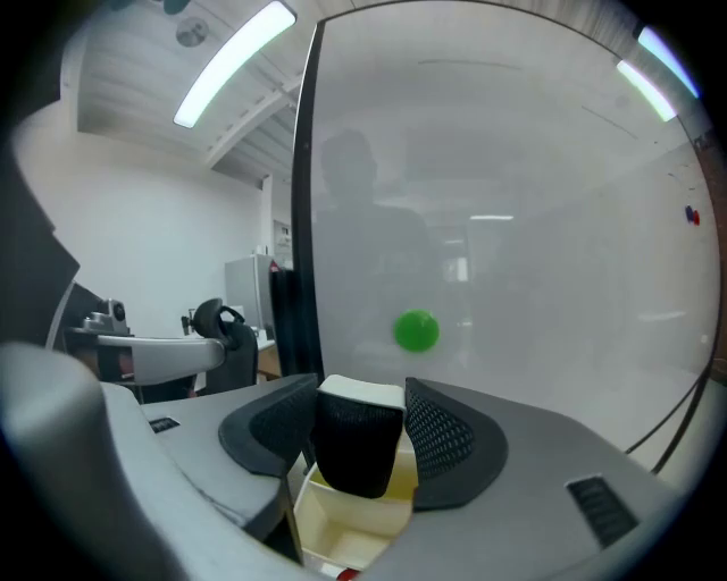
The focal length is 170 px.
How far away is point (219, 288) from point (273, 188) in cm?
179.5

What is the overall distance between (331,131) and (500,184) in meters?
0.15

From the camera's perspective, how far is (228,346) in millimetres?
508

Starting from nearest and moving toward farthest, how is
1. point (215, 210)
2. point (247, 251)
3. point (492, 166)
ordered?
point (492, 166), point (215, 210), point (247, 251)

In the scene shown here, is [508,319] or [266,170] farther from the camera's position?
[266,170]

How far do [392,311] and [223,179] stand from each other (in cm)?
305.8

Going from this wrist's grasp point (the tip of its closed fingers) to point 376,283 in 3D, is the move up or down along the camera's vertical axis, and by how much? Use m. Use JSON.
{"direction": "up", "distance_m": 0.057}

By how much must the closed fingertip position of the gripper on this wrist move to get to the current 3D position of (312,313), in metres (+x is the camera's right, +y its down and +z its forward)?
(-0.034, -0.033, 0.027)

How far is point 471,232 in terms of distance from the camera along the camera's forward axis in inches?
3.98

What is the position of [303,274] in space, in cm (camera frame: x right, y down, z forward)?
(-4.7, -1.1, 13.1)

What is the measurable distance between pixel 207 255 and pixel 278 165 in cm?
174.7

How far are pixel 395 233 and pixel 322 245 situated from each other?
5.8 cm

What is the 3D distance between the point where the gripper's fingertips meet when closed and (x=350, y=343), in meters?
0.03

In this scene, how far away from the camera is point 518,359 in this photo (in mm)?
97

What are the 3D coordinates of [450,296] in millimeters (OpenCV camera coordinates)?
(58, 6, 108)

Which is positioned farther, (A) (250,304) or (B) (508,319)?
(A) (250,304)

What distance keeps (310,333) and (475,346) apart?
4.91 inches

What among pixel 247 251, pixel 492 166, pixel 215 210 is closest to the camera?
pixel 492 166

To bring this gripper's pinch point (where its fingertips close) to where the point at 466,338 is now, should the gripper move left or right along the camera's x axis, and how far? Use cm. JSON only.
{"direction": "right", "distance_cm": 7.8}

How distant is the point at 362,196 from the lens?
120 mm

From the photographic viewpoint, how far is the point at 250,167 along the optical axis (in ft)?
6.82

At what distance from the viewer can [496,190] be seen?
0.305ft

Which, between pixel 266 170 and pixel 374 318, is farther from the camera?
pixel 266 170

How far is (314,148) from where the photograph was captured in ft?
0.42

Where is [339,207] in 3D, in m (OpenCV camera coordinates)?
(-0.019, -0.064, 0.126)

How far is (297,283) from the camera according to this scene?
5.17 inches

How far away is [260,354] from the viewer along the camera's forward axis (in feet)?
3.33
